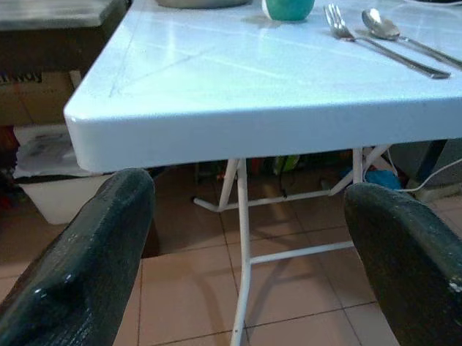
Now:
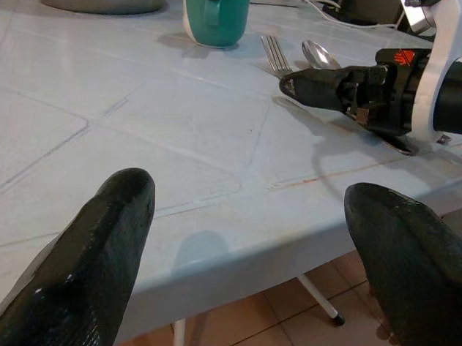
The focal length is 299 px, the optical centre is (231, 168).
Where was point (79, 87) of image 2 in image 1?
[184, 42]
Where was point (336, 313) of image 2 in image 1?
hidden
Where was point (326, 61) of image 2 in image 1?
[380, 22]
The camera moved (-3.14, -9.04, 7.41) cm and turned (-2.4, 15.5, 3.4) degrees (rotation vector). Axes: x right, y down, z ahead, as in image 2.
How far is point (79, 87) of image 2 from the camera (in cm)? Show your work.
Same point in image 1: (184, 42)
Lens distortion: small
Without the rotation = (184, 42) rotated by (2.4, -15.5, -3.4) degrees = (84, 21)
Shift in y = 21 - 87 = -66 px
Pixels from centre = 21 - 168 = -147 px
Depth = (focal length * move down - pixels from centre * move ahead) / shift = (299 * (-9.04) - (-147) * 7.41) / (-66) = (-2702.96 - (-1089.27)) / (-66) = -1613.69 / (-66) = 24.4 cm
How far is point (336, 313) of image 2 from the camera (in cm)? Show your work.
Same point in image 1: hidden, so can't triangulate
Depth ≈ 86.1 cm
